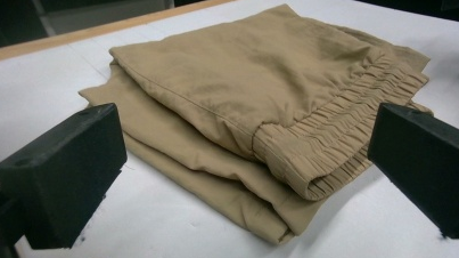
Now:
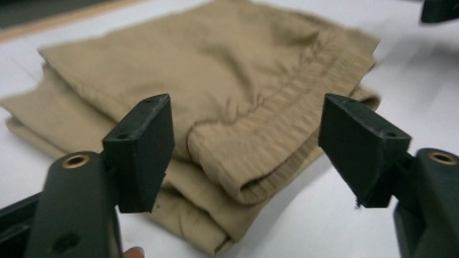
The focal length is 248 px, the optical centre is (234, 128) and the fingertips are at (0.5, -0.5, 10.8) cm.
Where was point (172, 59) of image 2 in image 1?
[226, 65]
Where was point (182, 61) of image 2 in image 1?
[236, 67]
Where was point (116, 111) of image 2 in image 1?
[183, 107]
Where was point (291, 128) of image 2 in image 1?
[345, 135]
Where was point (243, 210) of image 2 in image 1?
[303, 206]
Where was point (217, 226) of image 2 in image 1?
[279, 218]
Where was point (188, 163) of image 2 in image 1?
[247, 160]
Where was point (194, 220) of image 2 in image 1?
[255, 212]
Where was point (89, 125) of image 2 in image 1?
[154, 117]
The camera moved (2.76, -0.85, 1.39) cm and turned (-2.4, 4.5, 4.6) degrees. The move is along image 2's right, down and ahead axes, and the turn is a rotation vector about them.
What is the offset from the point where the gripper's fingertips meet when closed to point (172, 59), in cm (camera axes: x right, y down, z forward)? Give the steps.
In image 1: (226, 65)
Lens distortion: small
Corrected for the turn = (226, 65) rotated by (2.4, -4.5, -4.6) degrees = (201, 55)
Disparity in x = 201 - 172 = 29 px
Pixels from centre = 201 - 234 = -33 px
Depth = (focal length * move right - pixels from centre * move ahead) / disparity = (248 * 2.76 - (-33) * 1.39) / 29 = (684.48 - (-45.87)) / 29 = 730.35 / 29 = 25.2 cm
Right of the camera = (x - centre x) * depth / focal length = (172 - 234) * 25.2 / 248 = -6.3 cm
Down from the camera = (y - centre y) * depth / focal length = (59 - 128) * 25.2 / 248 = -7.0 cm
Offset = (right, down, depth) - fingertips = (-6.3, -7.0, 25.2) - (0.5, -0.5, 10.8) = (-6.8, -6.5, 14.4) cm
Is that point where the fingertips would close? no
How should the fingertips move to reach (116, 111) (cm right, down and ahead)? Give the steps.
In image 1: (183, 107)
Lens distortion: small
Corrected for the turn = (183, 107) rotated by (2.4, -4.5, -4.6) degrees = (160, 101)
Disparity in x = 160 - 116 = 44 px
Pixels from centre = 160 - 234 = -74 px
Depth = (focal length * move right - pixels from centre * move ahead) / disparity = (248 * 2.76 - (-74) * 1.39) / 44 = (684.48 - (-102.86)) / 44 = 787.34 / 44 = 17.9 cm
Right of the camera = (x - centre x) * depth / focal length = (116 - 234) * 17.9 / 248 = -8.5 cm
Down from the camera = (y - centre y) * depth / focal length = (111 - 128) * 17.9 / 248 = -1.2 cm
Offset = (right, down, depth) - fingertips = (-8.5, -1.2, 17.9) - (0.5, -0.5, 10.8) = (-9.0, -0.7, 7.1) cm
Is that point where the fingertips would close? no
